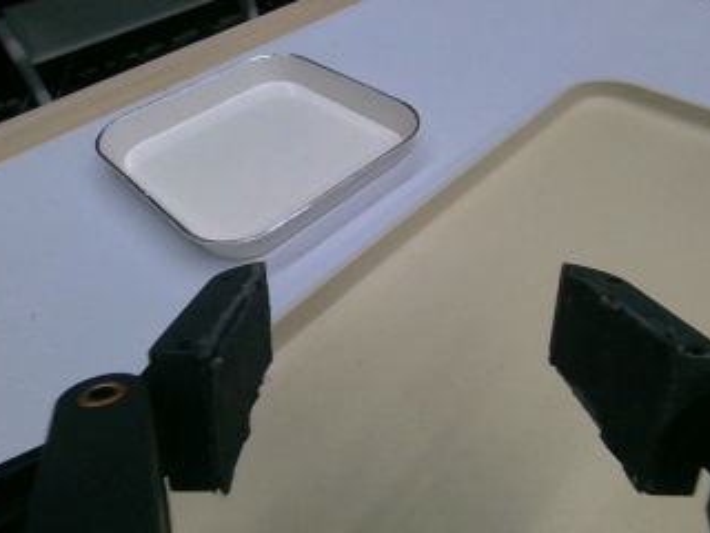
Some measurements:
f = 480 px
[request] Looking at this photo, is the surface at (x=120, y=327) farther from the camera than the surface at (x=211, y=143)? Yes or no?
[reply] No.
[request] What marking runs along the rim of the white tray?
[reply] A thin, dark line runs along the rim of the white tray.
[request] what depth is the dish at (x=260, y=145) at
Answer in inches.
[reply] 12.0 inches.
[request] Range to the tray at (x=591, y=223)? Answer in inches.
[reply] 9.4 inches.
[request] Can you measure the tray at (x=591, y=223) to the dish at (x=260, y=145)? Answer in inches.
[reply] 7.8 inches.
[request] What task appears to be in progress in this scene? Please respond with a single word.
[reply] Unclear
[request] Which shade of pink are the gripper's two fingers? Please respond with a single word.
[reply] Black
